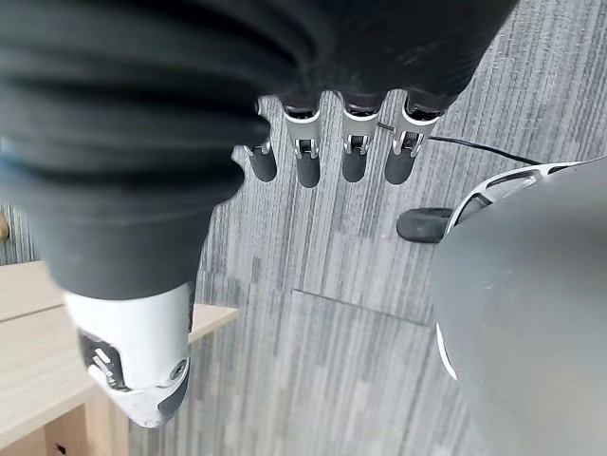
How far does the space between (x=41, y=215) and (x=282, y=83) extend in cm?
5.5

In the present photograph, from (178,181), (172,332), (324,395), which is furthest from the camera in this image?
(324,395)

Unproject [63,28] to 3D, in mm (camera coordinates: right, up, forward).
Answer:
(-31, 29, 40)

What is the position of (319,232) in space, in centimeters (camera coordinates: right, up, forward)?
(6.5, 2.2, 65.2)

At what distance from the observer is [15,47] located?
0.042m

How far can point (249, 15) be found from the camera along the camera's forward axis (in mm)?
55

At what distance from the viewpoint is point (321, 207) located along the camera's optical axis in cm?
64.0

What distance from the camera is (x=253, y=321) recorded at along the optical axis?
2.460ft

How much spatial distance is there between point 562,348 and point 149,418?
0.520 feet

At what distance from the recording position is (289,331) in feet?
2.367

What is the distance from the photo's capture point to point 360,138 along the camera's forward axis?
0.155 m

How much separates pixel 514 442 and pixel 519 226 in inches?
4.19

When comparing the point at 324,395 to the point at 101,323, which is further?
the point at 324,395

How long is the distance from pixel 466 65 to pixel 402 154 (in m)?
0.067

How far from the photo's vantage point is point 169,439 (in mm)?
928

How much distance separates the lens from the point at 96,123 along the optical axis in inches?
1.85

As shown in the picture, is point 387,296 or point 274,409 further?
point 274,409

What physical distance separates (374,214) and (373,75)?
549 millimetres

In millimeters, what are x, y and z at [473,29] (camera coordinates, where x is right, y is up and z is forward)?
(45, 52, 73)

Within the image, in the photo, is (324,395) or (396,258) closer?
(396,258)

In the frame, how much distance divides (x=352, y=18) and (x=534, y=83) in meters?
0.644

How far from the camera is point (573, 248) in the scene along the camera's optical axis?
0.426ft

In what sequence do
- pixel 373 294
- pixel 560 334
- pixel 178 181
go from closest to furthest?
pixel 178 181 < pixel 560 334 < pixel 373 294
